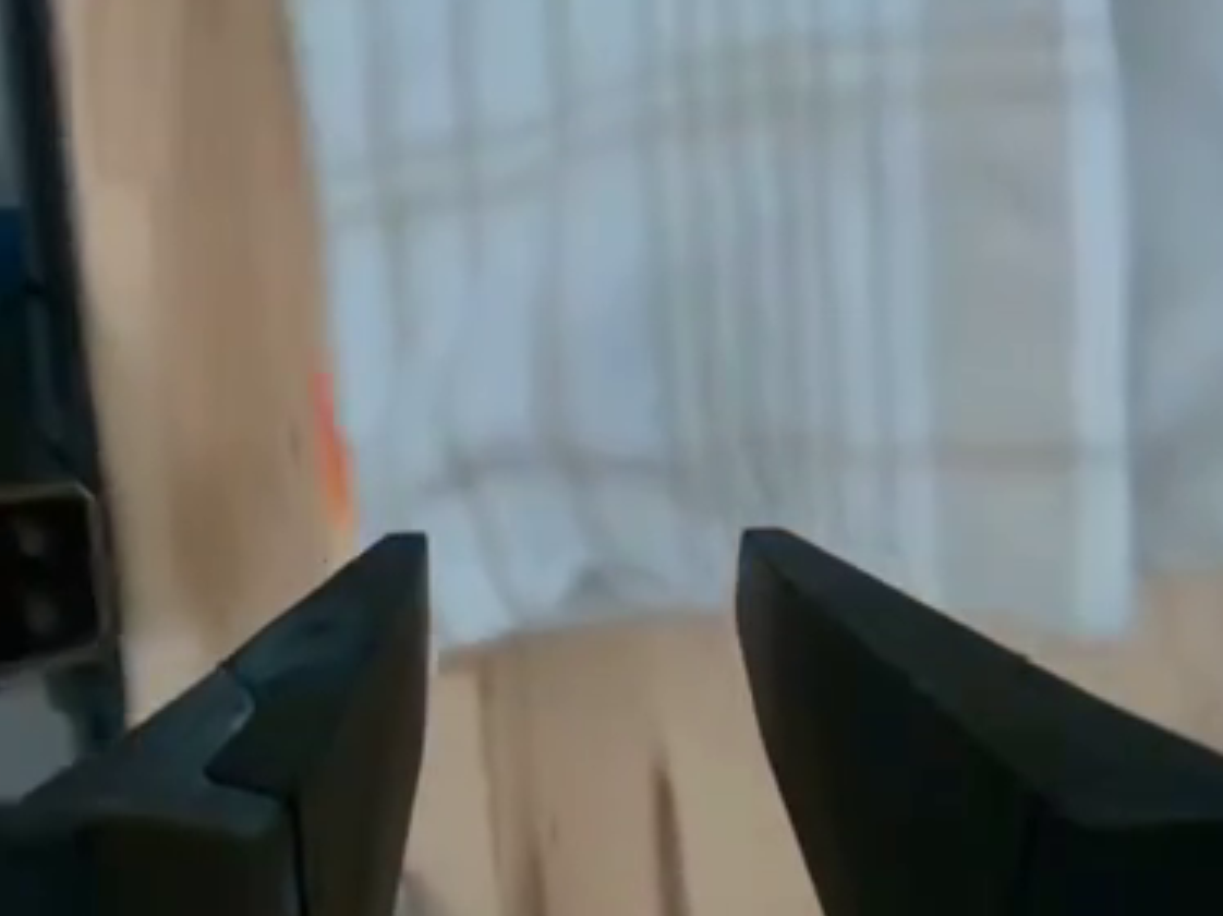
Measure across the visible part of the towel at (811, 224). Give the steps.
Physical size ≈ 15.3 cm
Opposite edges: (326, 235), (1123, 218)
Apparent size = √((1123 - 326)² + (235 - 218)²) = 797 px
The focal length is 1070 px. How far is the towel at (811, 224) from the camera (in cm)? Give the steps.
Depth = focal length · physical size / apparent size = 1070 · 15.3 / 797 = 20.5 cm
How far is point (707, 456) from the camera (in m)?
0.203
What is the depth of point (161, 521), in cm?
27.5
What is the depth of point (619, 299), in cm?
20.3
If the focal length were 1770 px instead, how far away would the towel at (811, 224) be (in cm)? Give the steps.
Depth = focal length · physical size / apparent size = 1770 · 15.3 / 797 = 34.0 cm
